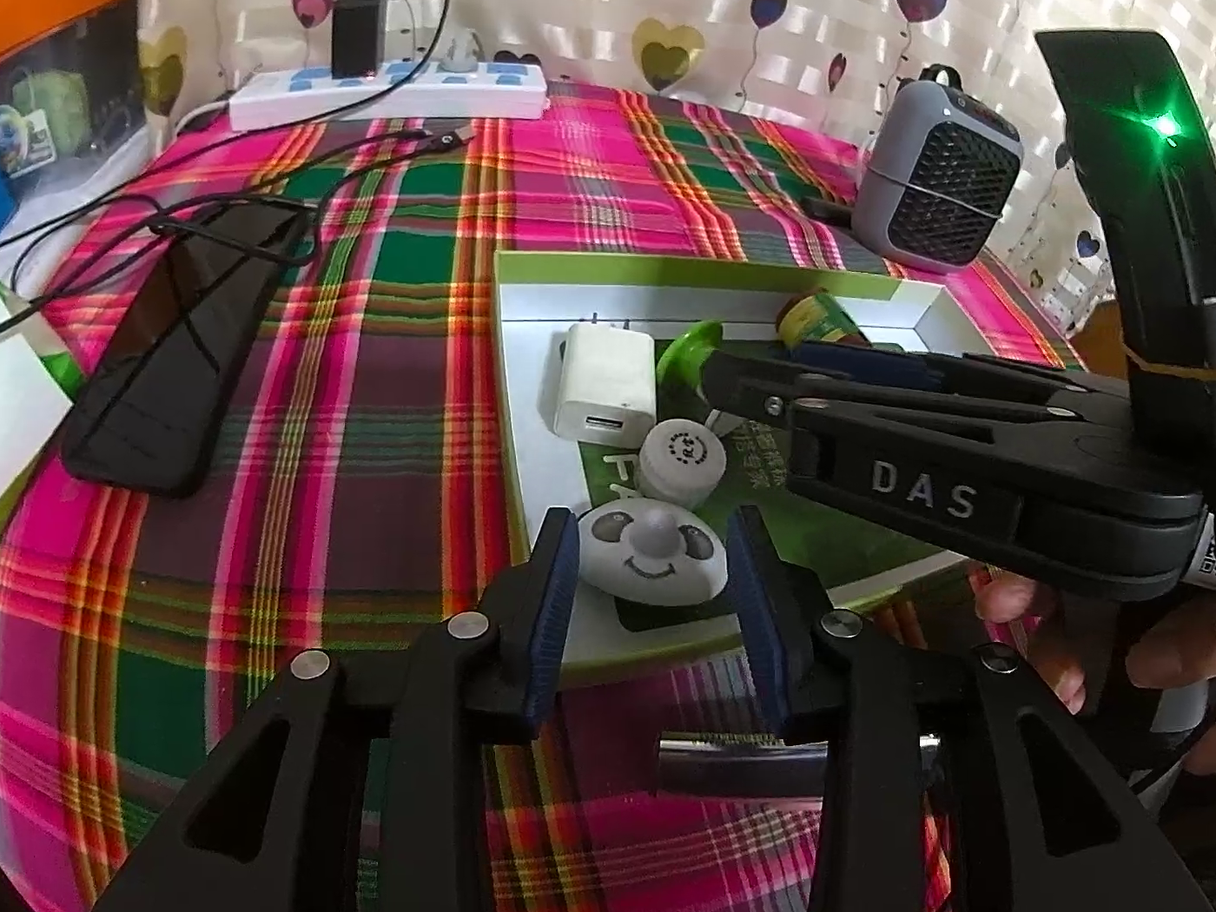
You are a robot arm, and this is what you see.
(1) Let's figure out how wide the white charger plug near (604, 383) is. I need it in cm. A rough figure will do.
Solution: approximately 3 cm
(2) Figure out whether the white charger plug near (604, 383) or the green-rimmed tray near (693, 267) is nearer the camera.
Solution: the white charger plug
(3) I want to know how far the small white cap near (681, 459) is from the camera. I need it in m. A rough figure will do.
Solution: approximately 0.16 m
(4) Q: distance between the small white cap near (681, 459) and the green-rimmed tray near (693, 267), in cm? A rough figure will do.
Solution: approximately 9 cm
